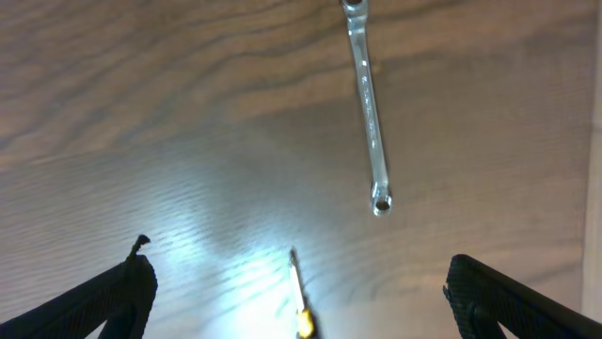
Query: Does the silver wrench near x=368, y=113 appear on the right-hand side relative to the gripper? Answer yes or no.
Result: yes
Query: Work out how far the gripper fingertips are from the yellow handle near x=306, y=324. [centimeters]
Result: ~19.7 cm
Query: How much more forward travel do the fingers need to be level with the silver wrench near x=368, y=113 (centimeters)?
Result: ~14.7 cm
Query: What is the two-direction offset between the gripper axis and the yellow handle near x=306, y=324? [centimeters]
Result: right by 0.6 cm, down by 16.2 cm
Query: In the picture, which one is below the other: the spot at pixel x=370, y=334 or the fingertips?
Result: the spot at pixel x=370, y=334
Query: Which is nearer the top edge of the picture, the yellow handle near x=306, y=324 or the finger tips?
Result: the finger tips
